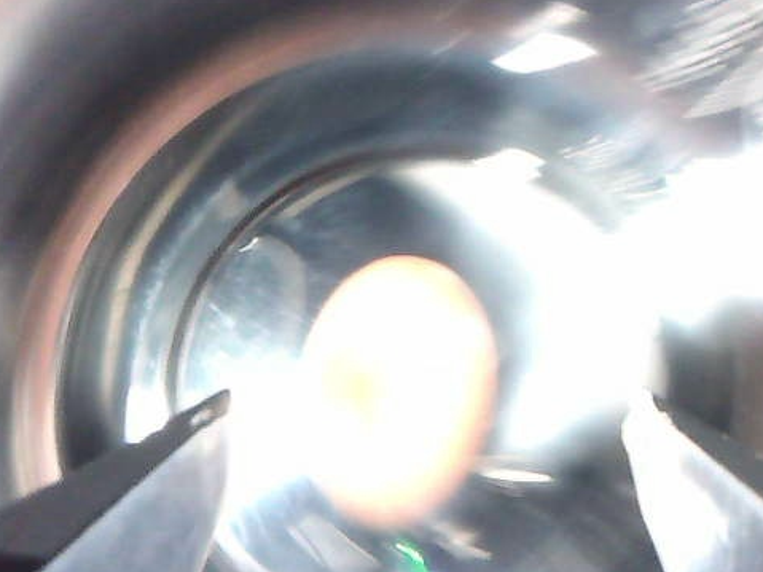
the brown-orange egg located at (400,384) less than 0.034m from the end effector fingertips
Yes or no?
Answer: no
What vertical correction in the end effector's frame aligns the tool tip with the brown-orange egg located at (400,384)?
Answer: down: 0.035m
